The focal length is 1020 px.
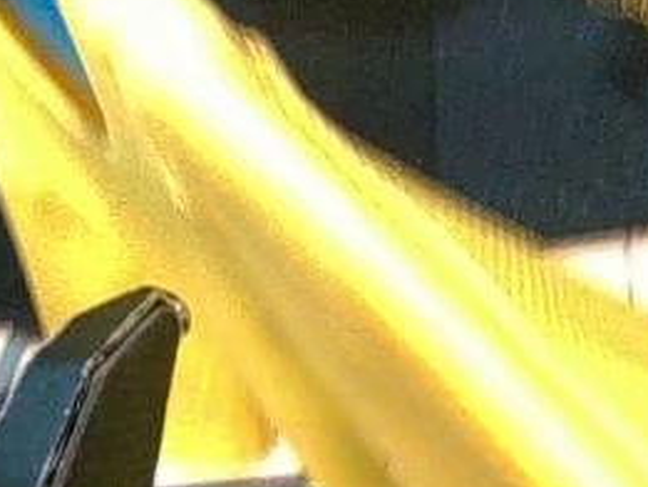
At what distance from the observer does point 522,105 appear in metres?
1.005

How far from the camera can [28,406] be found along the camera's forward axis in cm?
8.6

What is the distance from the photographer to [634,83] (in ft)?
3.202

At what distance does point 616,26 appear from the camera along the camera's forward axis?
101.5 cm

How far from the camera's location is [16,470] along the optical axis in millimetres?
80

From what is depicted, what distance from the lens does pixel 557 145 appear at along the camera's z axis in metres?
0.970

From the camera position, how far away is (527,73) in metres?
1.022

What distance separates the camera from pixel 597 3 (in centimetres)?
103.7

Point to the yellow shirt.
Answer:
[358, 426]
